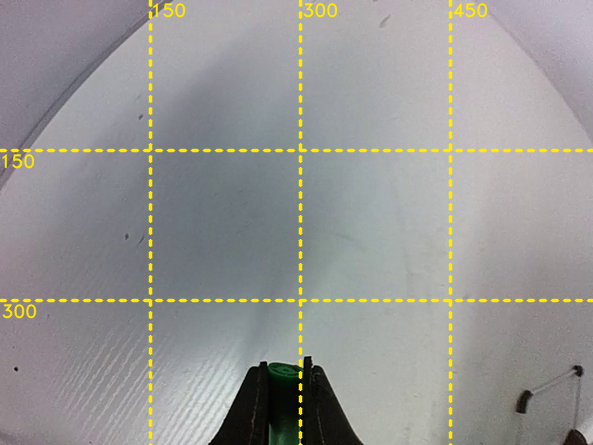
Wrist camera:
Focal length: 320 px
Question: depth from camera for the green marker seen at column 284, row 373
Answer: 8.1 cm

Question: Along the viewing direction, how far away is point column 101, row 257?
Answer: 17.0 cm

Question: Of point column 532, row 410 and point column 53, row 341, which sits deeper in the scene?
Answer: point column 532, row 410

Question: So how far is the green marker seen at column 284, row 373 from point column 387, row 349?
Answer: 15.2 cm

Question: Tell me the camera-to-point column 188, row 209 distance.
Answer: 18.8 cm

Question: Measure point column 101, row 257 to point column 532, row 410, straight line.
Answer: 44.1 cm

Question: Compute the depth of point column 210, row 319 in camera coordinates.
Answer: 18.1 cm

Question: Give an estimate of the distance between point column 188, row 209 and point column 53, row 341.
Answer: 12.8 cm

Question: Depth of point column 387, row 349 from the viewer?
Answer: 20.5 cm

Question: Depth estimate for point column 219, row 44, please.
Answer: 21.1 cm

